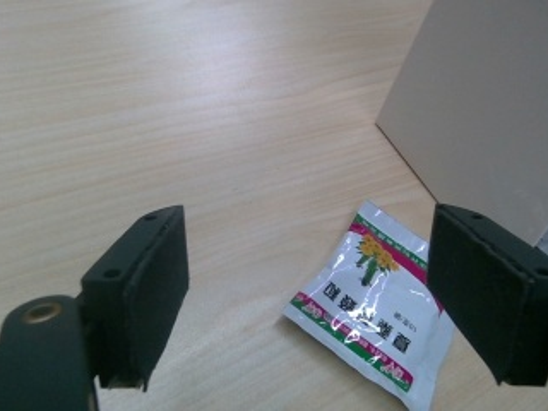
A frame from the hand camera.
Operator: i need the depth for the surface at x=473, y=180
In cm, please. A rough figure will do. Number only.
Robot: 19
Operator: between the surface at x=365, y=213 and the surface at x=315, y=23 which is further from camera
Robot: surface at x=315, y=23
Operator: The surface at x=43, y=160 and the surface at x=381, y=310: which is further from the camera?
Robot: surface at x=43, y=160
Operator: How far back from the lens is the surface at x=363, y=286, in cm? A rough figure will do. Number only.
Robot: 17
Operator: Estimate how far from the lens the surface at x=398, y=206 is. In cm, please. A rough figure will do. Number only.
Robot: 21
Operator: What is the direct line distance between the surface at x=315, y=23 and the surface at x=43, y=160, in cm? A rough figure will do. Number only.
Robot: 24
